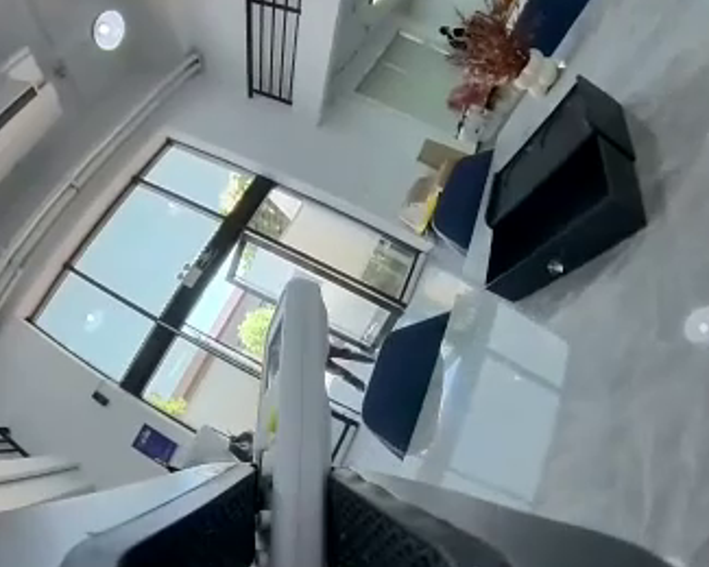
In this picture, how far from the camera is the point at (103, 40)? Tell me briefly. Answer: Depth: 9.4 ft.
Going by depth from the camera, is the point at (382, 103) the nearer one relative to the remote control seen at (297, 391)? True or false? Answer: False.
I'd like the distance from the camera to the point at (49, 476). Tell me briefly. Answer: Close to 7.0 ft.
distance from camera to the point at (112, 332)? Tell me briefly. Answer: Looks like 10.7 ft.
